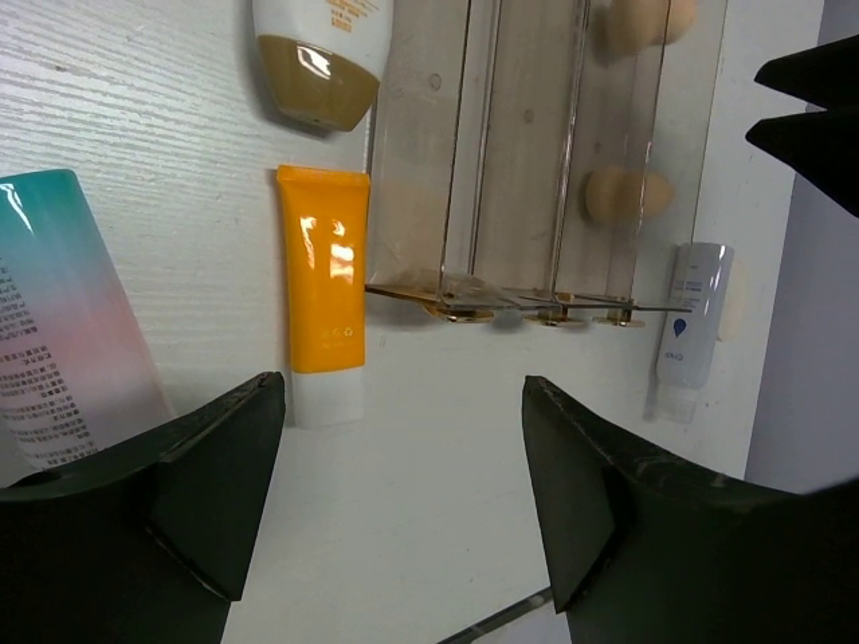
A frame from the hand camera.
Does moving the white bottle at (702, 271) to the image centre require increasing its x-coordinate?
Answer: no
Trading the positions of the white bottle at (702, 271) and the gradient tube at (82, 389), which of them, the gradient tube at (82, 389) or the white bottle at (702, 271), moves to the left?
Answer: the white bottle
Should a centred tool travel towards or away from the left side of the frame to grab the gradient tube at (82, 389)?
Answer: towards
